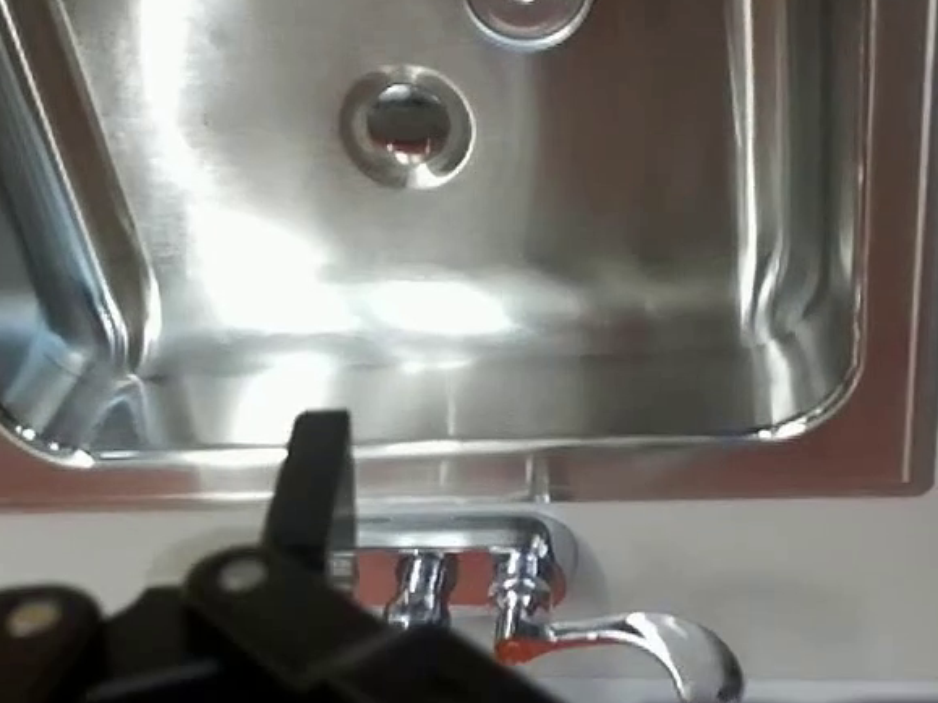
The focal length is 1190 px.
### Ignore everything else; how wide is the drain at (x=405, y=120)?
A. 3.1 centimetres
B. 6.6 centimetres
B

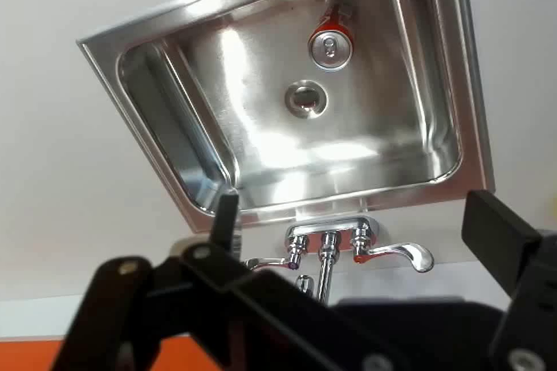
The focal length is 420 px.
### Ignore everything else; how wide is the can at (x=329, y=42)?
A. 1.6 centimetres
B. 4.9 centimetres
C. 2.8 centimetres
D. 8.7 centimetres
B

